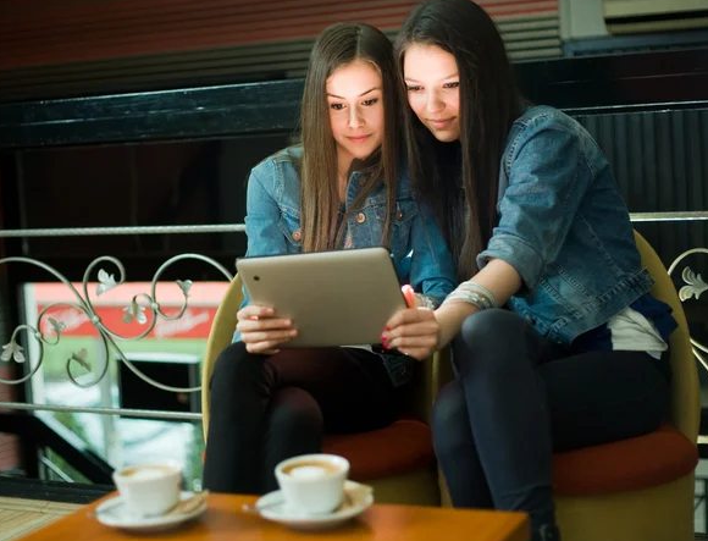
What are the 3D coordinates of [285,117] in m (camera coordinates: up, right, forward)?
(0.50, -0.23, 3.18)

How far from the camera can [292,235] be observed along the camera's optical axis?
188cm

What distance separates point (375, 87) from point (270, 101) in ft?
4.82

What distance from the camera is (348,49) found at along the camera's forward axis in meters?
1.79

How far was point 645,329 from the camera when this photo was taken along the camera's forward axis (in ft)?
5.14

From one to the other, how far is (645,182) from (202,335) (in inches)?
109

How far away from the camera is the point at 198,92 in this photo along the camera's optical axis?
11.0ft

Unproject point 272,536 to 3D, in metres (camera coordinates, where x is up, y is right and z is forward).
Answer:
(-0.29, -0.09, 1.05)

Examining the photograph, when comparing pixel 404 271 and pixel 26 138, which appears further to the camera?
pixel 26 138

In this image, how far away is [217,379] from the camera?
5.06 feet

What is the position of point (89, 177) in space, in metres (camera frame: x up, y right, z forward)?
(0.56, -1.59, 5.83)

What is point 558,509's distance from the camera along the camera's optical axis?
4.69 feet

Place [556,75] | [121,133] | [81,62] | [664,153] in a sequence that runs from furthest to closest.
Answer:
1. [81,62]
2. [664,153]
3. [121,133]
4. [556,75]

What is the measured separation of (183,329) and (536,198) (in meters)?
4.47

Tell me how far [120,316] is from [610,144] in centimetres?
327

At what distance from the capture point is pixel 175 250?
227 inches

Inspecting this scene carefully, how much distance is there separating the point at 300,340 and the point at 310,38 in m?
3.42

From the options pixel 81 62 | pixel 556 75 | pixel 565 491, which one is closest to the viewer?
pixel 565 491

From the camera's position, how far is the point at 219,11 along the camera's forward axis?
4.95m

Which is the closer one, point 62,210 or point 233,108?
point 233,108

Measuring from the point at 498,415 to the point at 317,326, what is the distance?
0.36 metres

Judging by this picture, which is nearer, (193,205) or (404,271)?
(404,271)

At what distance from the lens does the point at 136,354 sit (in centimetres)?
609
